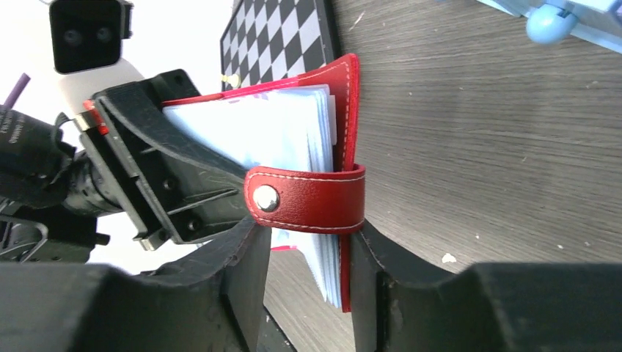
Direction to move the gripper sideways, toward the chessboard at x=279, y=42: left.
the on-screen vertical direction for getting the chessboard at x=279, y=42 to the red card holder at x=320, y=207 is down
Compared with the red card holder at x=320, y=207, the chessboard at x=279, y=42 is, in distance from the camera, farther.
